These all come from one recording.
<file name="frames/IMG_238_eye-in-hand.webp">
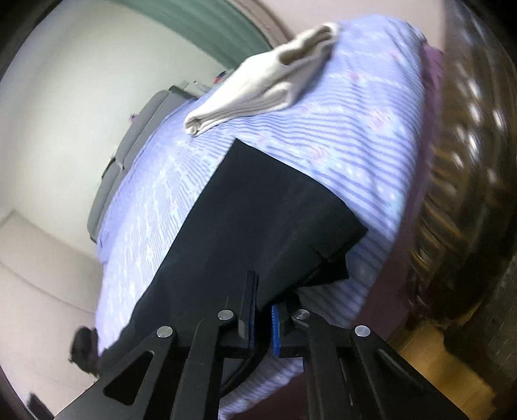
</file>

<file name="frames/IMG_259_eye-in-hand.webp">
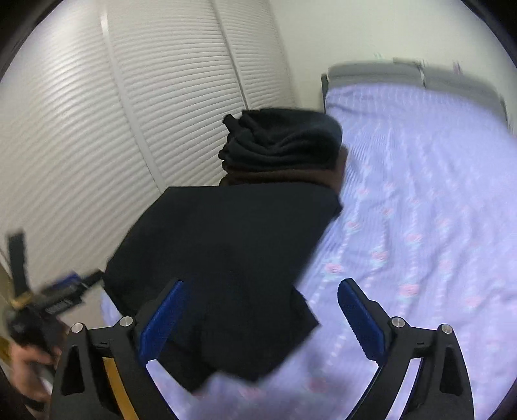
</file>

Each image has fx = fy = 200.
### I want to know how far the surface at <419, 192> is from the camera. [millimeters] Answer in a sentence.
The surface at <419, 192> is at a depth of 271 mm.

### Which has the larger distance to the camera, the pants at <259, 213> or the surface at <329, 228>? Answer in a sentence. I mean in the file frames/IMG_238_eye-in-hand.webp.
For the pants at <259, 213> versus the surface at <329, 228>, the deeper object is the pants at <259, 213>.

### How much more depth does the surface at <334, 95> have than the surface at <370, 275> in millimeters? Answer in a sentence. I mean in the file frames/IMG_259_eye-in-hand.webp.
Measured from the camera, the surface at <334, 95> sits behind the surface at <370, 275> by 947 mm.

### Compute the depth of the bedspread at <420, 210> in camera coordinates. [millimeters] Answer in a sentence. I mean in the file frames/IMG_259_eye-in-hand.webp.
The distance from the camera to the bedspread at <420, 210> is 242 mm.

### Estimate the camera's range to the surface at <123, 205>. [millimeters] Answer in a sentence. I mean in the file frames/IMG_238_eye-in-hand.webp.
The estimated depth of the surface at <123, 205> from the camera is 1345 mm.

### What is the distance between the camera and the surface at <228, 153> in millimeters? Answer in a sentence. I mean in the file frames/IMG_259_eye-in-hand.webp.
The camera is separated from the surface at <228, 153> by 388 mm.

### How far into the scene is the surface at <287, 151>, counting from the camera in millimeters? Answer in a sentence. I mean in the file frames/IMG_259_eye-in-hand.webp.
Looking through the camera, the surface at <287, 151> is about 331 mm away.

